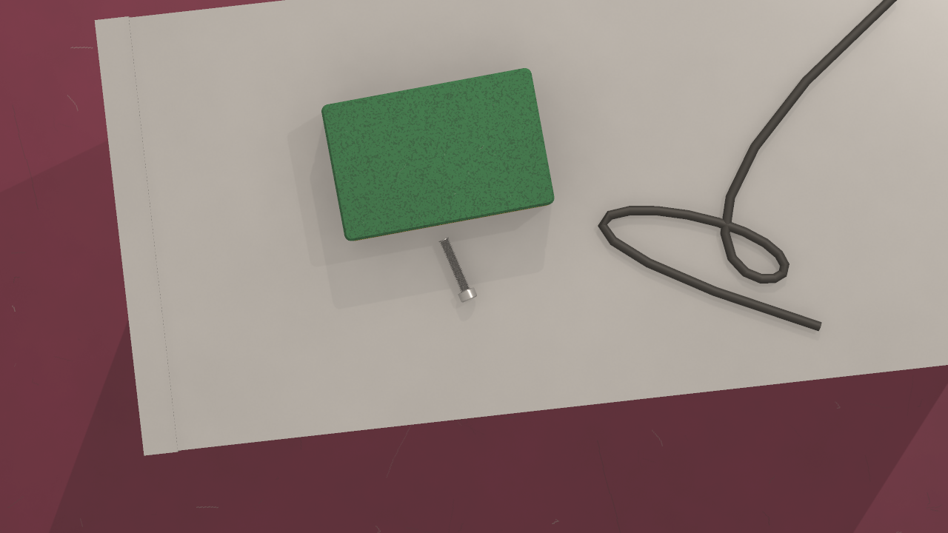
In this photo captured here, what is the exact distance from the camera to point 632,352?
92.5 cm

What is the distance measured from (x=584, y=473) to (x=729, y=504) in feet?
0.313

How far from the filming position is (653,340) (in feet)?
3.033

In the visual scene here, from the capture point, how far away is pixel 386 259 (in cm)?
92.4

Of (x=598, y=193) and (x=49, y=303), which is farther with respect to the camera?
(x=49, y=303)

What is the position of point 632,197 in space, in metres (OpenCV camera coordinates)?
(0.070, -0.031, 0.924)

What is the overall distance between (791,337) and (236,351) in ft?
0.807

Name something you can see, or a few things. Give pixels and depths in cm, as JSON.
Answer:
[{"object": "bolt", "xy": [458, 272], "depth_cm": 91.9}]

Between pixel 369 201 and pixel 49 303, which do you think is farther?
pixel 49 303

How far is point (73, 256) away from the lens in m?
1.344

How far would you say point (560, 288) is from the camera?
3.032ft

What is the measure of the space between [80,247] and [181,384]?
1.448 ft

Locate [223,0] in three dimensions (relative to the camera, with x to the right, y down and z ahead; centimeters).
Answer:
(-16.1, -17.1, 134.2)

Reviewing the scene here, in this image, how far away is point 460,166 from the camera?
899 mm

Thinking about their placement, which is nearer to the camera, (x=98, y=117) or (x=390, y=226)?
(x=390, y=226)

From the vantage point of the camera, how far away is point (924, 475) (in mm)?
1345

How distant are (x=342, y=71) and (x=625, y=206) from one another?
139 mm

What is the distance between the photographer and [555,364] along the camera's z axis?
0.925 metres
